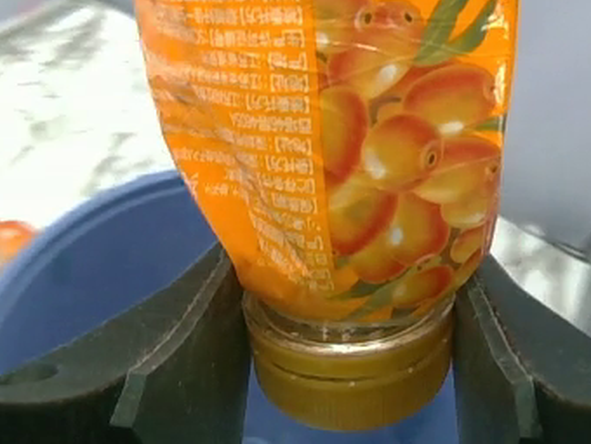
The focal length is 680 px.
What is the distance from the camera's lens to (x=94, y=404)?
6.7cm

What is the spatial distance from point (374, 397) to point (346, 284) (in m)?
0.03

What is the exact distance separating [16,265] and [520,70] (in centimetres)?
57.0

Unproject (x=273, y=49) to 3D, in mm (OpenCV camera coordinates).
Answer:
(-3, -21, 84)

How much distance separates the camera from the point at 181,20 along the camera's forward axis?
3.50 inches

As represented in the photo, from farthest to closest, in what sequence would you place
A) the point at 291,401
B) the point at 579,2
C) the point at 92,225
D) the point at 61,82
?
the point at 61,82 > the point at 579,2 > the point at 92,225 > the point at 291,401

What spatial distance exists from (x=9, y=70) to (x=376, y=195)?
0.79m

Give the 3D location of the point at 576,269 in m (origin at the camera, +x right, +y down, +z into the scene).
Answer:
(0.325, 0.055, 0.763)

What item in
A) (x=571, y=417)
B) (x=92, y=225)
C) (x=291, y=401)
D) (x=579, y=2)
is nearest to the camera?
(x=571, y=417)

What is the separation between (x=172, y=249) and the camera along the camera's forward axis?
0.40 metres

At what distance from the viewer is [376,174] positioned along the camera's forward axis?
91mm

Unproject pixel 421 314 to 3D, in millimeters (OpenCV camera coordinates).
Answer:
(20, 15, 110)

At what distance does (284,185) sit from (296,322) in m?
0.03

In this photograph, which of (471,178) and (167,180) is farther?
(167,180)

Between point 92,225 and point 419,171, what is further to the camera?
point 92,225

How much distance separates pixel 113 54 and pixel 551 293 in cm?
58.3

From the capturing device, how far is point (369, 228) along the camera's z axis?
3.78 inches

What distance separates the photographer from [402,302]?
10.5 centimetres

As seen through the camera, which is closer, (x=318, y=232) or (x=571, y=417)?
(x=571, y=417)

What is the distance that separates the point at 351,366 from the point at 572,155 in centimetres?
70.9

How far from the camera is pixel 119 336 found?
94 mm

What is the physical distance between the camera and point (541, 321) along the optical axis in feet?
0.30

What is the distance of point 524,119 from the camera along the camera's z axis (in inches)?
29.44
